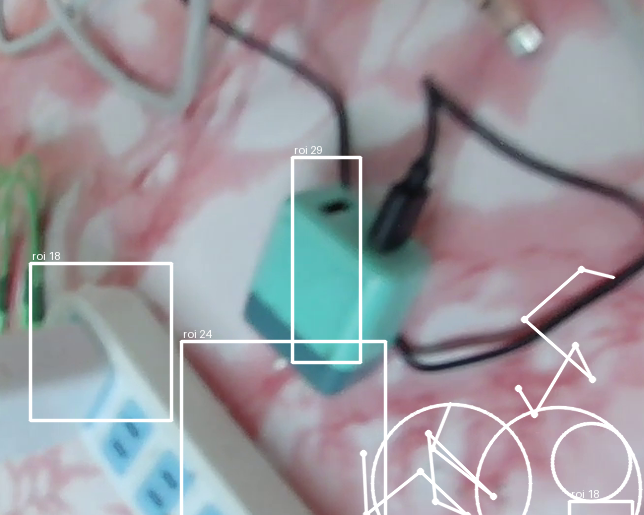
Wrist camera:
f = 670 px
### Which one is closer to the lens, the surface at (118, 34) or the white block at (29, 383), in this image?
white block at (29, 383)

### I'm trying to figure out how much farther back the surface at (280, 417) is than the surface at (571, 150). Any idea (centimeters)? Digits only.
5.7

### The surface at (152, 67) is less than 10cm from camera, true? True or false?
False

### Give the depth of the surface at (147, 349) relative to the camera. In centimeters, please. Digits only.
23.3

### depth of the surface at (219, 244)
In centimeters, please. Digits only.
23.5

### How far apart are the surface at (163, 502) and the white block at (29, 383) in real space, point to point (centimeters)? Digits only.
6.4

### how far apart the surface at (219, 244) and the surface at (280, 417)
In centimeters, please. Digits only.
6.5

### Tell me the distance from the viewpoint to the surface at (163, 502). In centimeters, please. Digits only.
21.7

